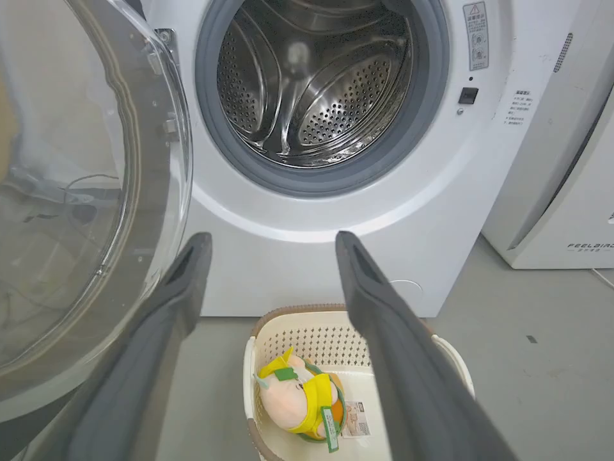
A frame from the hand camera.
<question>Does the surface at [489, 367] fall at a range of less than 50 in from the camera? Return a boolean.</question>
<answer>True</answer>
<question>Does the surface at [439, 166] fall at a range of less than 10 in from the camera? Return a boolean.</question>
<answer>False</answer>
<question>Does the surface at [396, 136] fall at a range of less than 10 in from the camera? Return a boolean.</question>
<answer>False</answer>
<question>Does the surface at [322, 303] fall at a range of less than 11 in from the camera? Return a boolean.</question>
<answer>False</answer>
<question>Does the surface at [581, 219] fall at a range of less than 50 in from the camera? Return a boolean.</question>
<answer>True</answer>
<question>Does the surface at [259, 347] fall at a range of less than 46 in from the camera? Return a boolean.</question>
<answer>True</answer>
